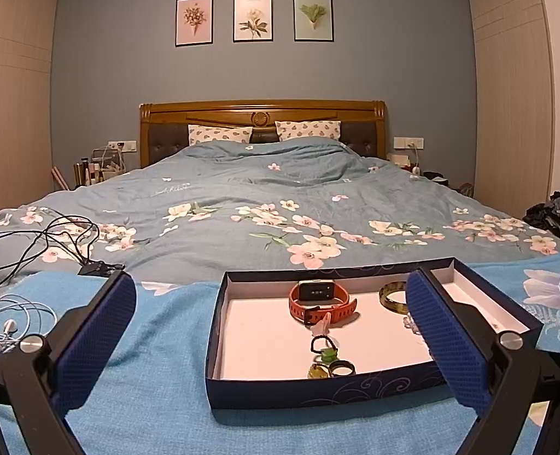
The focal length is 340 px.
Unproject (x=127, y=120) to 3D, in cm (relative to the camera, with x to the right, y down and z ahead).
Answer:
(-118.7, -80.4, 232.9)

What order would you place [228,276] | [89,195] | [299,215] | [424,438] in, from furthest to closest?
1. [89,195]
2. [299,215]
3. [228,276]
4. [424,438]

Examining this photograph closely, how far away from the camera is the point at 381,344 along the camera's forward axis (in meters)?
0.299

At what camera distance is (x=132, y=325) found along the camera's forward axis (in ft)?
1.015

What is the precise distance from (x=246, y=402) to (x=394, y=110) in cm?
248.3

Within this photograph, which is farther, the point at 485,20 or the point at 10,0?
the point at 485,20

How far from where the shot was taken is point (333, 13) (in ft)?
6.897

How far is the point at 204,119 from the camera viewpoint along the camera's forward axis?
223.0cm

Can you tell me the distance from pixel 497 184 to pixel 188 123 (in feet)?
7.667

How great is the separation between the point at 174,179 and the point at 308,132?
101.3cm

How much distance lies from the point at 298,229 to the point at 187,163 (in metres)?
1.244

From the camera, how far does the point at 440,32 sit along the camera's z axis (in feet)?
6.966

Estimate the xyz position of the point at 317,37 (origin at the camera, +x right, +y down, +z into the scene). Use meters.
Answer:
(0.284, -1.366, 2.158)

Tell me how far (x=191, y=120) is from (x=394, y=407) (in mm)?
2303

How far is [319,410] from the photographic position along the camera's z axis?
225 mm

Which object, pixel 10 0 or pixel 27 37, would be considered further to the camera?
pixel 27 37

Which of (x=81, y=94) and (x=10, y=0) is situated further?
(x=81, y=94)

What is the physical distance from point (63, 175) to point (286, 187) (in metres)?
2.188

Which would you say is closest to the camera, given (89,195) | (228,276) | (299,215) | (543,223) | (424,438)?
(424,438)

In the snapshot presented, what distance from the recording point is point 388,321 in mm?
335

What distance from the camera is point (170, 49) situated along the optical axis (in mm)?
2174

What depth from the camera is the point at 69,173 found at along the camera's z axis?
2.448 m

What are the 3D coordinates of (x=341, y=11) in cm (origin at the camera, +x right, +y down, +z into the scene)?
(47.5, -158.0, 209.5)
